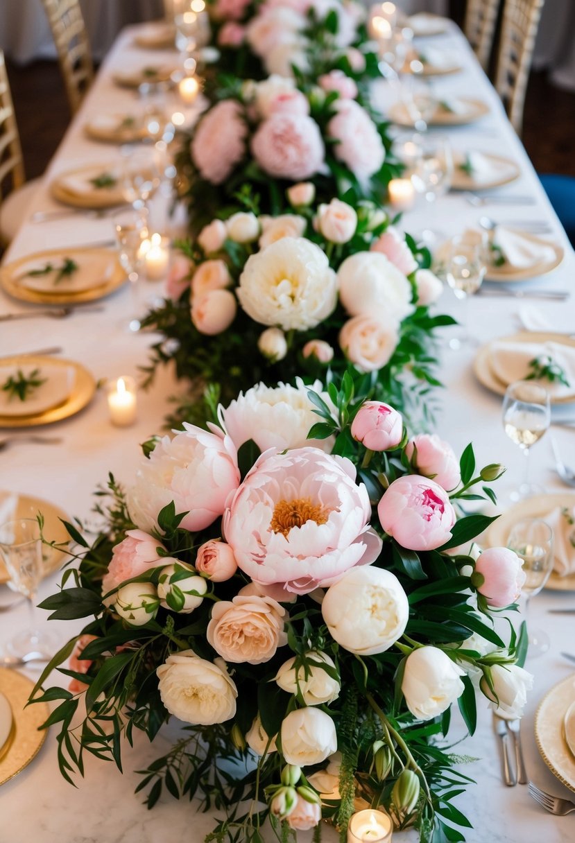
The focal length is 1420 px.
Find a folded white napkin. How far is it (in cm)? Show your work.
Pixel: (522, 249)
Edge pixels: (493, 237), (552, 261)
Size in the image = √((552 − 493)² + (261 − 237)²) = 64 px
Real size ≈ 14.6 cm
Depth = focal length × real size / size in the image = 1420 × 14.6 / 64 = 323.9 cm
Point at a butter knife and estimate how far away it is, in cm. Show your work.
Pixel: (505, 752)
Edge pixels: (495, 714), (512, 787)
Size in the image = √((512 − 495)² + (787 − 714)²) = 75 px
Real size ≈ 10.9 cm
Depth = focal length × real size / size in the image = 1420 × 10.9 / 75 = 206.4 cm
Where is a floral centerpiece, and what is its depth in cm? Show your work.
Pixel: (300, 303)
Edge pixels: (146, 319), (437, 296)
Size in the image = √((437 − 146)² + (319 − 296)²) = 292 px
Real size ≈ 52.9 cm
Depth = focal length × real size / size in the image = 1420 × 52.9 / 292 = 257.3 cm
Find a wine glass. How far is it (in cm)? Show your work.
Pixel: (534, 569)
Edge pixels: (532, 518), (537, 655)
Size in the image = √((537 − 532)² + (655 − 518)²) = 137 px
Real size ≈ 20.8 cm
Depth = focal length × real size / size in the image = 1420 × 20.8 / 137 = 215.6 cm
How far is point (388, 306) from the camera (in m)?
2.496
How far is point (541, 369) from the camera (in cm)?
277.7
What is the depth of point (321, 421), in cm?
203.6
